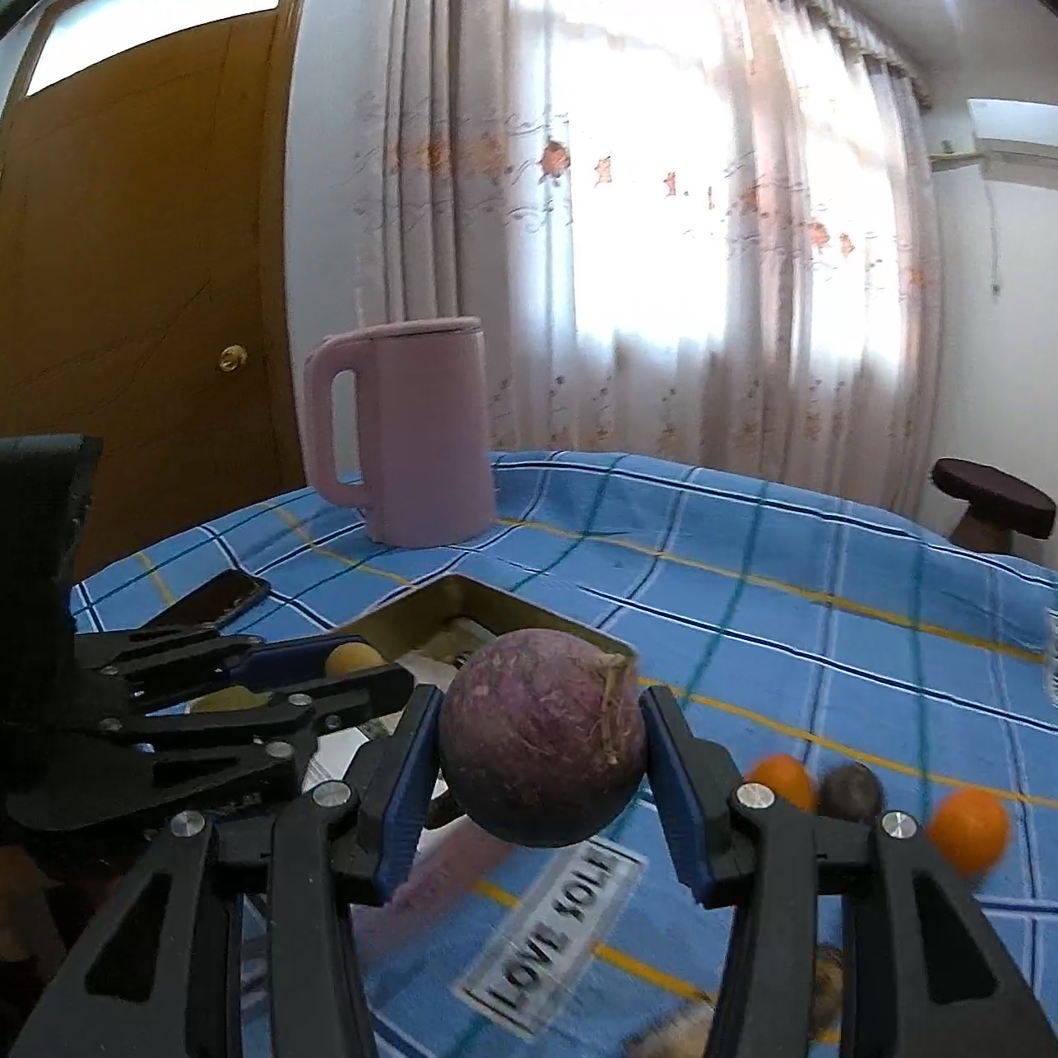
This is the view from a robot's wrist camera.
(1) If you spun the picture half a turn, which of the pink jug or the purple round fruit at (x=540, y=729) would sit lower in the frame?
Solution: the pink jug
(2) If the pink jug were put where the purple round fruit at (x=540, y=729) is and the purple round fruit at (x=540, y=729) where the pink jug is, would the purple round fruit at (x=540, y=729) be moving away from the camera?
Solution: yes
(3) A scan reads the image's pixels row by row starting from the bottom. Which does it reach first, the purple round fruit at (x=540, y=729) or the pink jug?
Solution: the purple round fruit
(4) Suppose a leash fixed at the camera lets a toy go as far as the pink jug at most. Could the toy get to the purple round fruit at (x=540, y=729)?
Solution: yes
